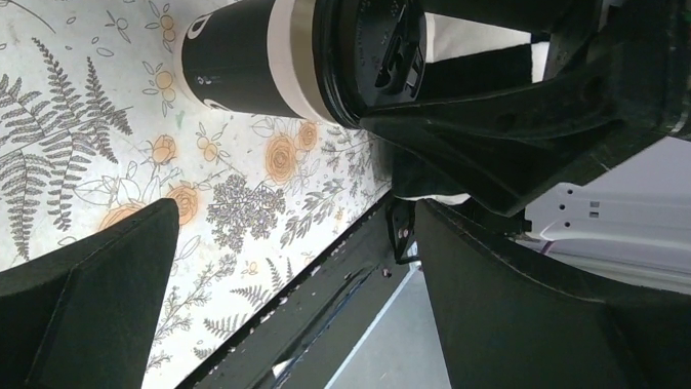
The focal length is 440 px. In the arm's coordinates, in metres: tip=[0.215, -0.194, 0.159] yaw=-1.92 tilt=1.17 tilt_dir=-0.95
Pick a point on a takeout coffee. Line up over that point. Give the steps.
Takeout coffee: at (247, 61)
Spot straight below the gripper: (80, 179)
Gap right in the image ≈ 0.053 m
Gap up in the image ≈ 0.064 m
Image right, in the arm's axes = (cos(yaw), sin(yaw)) = (cos(-1.92), sin(-1.92)) = (-0.342, -0.940)
Image up, in the arm's axes = (-sin(yaw), cos(yaw)) = (0.940, -0.342)
Move = gap right × image right + gap up × image up = 0.053 × (-0.342, -0.940) + 0.064 × (0.940, -0.342) = (0.042, -0.072) m
Goal = tip + move = (0.215, -0.194) + (0.042, -0.072) = (0.257, -0.266) m
Distance to move = √(0.042² + (-0.072)²) = 0.083 m
Already lined up (within 0.02 m)? 0.083 ≥ 0.02, so no
